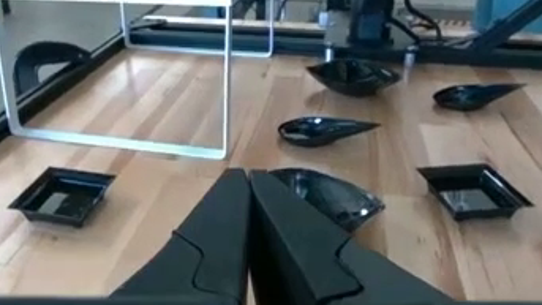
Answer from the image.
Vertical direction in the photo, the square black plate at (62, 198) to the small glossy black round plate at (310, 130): up.
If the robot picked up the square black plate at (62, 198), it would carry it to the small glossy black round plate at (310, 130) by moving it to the right in the frame.
